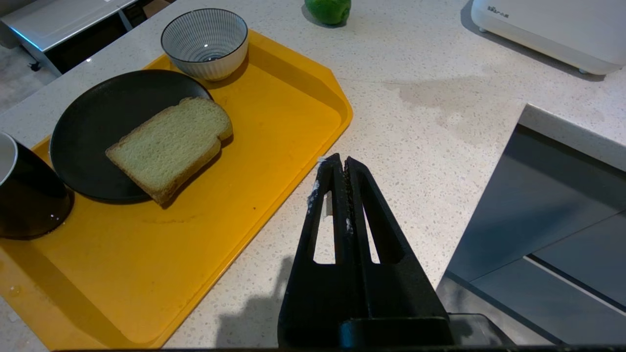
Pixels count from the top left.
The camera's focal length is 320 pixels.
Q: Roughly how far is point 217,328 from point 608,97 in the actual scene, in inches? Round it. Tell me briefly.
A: Measured point to point, point 217,328 and point 608,97 are 24 inches apart.
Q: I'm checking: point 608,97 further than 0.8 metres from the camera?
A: No.
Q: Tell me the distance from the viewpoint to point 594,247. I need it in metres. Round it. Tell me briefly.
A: The z-distance from the camera to point 594,247 is 0.61 metres.
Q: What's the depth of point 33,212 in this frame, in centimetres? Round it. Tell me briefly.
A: Looking through the camera, point 33,212 is about 32 centimetres away.
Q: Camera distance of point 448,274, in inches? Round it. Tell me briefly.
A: Measured from the camera, point 448,274 is 43 inches away.
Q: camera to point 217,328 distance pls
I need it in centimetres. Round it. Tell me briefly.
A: From where the picture was taken, point 217,328 is about 31 centimetres away.
